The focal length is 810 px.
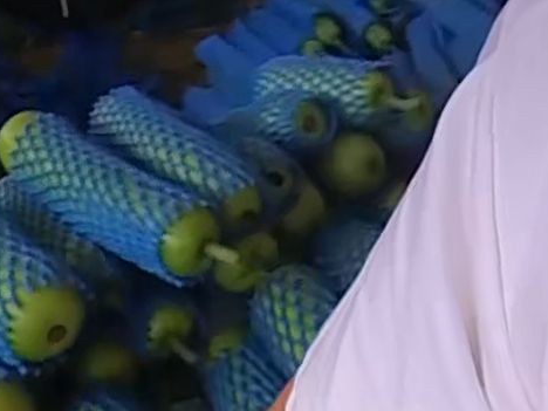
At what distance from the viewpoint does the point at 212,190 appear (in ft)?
2.107

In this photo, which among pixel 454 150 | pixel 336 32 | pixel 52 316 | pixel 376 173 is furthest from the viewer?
pixel 336 32

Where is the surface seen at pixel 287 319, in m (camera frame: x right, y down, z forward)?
(0.009, 0.086, 0.635)

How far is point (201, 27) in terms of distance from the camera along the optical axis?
227.2cm

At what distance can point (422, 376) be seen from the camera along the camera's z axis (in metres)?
0.227

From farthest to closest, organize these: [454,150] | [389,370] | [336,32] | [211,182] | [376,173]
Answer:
[336,32]
[376,173]
[211,182]
[389,370]
[454,150]

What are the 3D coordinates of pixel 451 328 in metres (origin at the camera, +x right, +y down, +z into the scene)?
(0.044, 0.030, 0.213)

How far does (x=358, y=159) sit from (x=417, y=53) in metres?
0.394

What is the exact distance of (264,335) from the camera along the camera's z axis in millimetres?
647

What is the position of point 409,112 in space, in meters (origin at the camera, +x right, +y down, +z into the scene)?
(0.127, -0.088, 0.789)

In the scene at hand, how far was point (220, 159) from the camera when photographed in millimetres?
667

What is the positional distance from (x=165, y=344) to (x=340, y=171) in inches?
10.25

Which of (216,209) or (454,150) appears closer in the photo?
(454,150)

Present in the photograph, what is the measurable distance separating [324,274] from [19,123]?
0.311 m

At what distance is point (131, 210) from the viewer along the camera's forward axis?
608 millimetres

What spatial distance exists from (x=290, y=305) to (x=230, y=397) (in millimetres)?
84

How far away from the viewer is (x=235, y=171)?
0.657m

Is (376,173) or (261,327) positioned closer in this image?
(261,327)

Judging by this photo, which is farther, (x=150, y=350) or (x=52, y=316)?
(x=150, y=350)

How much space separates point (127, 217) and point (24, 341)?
117mm

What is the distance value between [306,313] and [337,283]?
41mm

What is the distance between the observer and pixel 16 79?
155.9cm

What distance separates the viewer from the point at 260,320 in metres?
0.655
